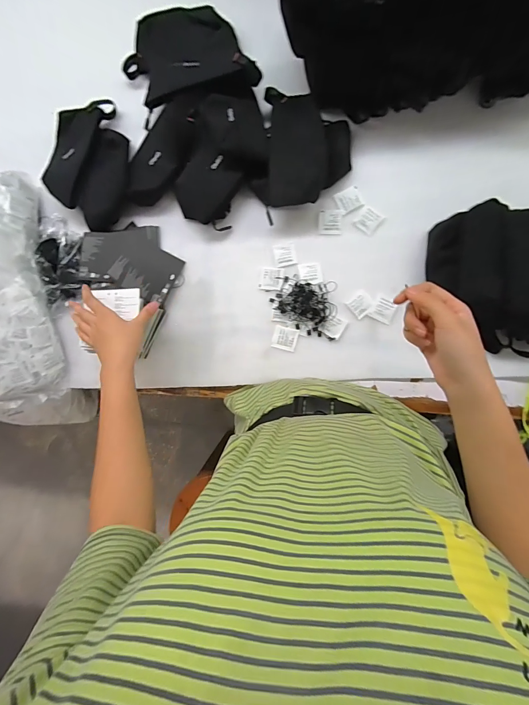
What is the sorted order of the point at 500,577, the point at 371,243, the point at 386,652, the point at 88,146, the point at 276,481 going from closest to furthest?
1. the point at 386,652
2. the point at 500,577
3. the point at 276,481
4. the point at 371,243
5. the point at 88,146

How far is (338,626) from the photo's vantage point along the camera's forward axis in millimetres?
174

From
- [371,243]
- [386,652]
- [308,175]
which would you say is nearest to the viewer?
[386,652]

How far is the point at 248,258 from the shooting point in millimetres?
575

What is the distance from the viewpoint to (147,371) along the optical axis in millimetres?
599

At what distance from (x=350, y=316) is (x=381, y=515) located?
37.0 centimetres

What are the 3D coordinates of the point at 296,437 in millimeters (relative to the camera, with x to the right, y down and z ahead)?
(34, 89, 335)

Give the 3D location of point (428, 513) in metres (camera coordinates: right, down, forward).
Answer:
(0.114, 0.112, 0.221)

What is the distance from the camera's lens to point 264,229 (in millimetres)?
569

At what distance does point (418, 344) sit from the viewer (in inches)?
14.50

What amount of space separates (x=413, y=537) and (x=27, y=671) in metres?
0.247

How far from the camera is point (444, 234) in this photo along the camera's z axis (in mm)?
498

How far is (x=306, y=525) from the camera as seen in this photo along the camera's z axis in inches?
8.82

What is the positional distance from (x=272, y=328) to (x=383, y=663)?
453mm

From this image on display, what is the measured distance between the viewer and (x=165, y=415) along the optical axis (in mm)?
1387

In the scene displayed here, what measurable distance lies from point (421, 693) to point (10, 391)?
71.6 cm

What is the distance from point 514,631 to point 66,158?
33.26 inches

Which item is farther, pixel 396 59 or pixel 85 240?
pixel 85 240

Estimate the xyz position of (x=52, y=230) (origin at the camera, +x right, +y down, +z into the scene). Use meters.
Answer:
(-0.400, -0.231, 0.604)

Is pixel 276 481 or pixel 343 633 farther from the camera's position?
pixel 276 481

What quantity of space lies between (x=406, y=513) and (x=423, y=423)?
28.8 centimetres

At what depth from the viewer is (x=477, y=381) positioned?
314 millimetres
